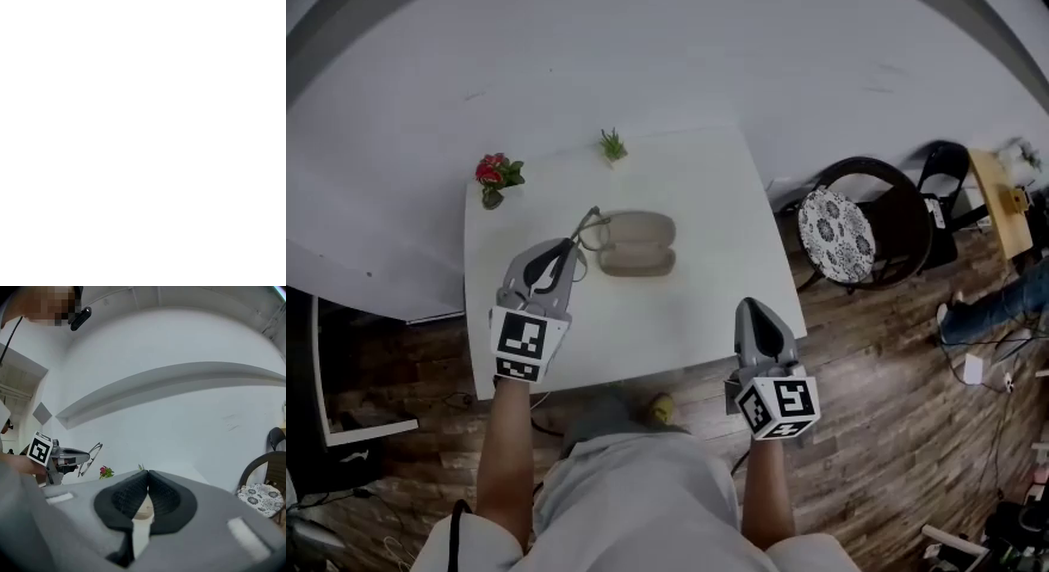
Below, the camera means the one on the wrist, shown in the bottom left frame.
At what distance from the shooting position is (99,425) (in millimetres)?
737

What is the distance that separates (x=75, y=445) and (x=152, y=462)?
2.780 feet

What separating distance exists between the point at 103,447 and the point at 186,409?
76.9cm

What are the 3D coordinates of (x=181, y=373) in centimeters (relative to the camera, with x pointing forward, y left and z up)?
(56.9, -31.0, 44.9)

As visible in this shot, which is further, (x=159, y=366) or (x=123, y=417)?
(x=123, y=417)

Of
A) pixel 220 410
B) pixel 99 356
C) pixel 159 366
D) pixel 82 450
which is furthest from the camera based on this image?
pixel 82 450

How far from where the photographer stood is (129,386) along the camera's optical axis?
64.3 centimetres

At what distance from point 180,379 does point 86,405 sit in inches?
36.12

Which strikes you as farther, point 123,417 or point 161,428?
point 123,417

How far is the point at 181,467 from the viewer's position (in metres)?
0.575

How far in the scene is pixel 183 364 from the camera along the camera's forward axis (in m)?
0.468

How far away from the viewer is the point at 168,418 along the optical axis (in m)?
0.614

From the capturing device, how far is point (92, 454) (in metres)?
0.743

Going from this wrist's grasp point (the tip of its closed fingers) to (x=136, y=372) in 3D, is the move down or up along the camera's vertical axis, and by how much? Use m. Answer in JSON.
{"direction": "up", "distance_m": 0.440}

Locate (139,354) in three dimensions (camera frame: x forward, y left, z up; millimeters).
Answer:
(526, 32, 577)

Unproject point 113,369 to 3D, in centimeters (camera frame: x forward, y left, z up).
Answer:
(56.0, 23.4, 46.6)

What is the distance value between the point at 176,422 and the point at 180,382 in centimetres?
34.1

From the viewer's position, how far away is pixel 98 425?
0.741m

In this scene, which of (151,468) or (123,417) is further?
(123,417)

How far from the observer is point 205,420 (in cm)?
55.4

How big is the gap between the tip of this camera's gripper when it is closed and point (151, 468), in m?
0.577

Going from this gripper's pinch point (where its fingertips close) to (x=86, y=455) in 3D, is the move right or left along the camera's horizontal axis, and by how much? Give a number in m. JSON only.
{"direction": "left", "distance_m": 0.193}

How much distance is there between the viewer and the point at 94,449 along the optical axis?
739 mm

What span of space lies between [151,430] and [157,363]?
0.487 m

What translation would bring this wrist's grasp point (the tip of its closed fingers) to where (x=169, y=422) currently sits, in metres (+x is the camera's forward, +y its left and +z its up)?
(0.504, -0.199, 0.100)

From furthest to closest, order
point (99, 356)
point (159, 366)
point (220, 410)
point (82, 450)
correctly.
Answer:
point (82, 450), point (99, 356), point (220, 410), point (159, 366)

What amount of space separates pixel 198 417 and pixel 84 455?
72.3 centimetres
